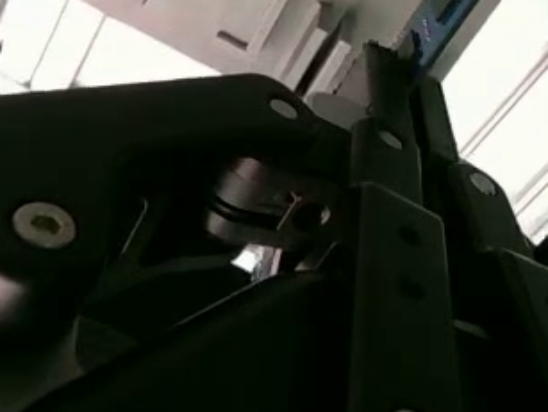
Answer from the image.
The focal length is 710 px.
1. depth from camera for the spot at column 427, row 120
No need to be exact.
I'd estimate 14 cm.
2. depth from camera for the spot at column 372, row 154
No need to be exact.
I'd estimate 11 cm.
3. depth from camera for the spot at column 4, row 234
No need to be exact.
I'd estimate 7 cm.
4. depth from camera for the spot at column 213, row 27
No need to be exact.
I'd estimate 29 cm.
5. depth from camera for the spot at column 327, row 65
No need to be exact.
I'd estimate 27 cm.
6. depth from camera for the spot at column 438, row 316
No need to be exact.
I'd estimate 8 cm.
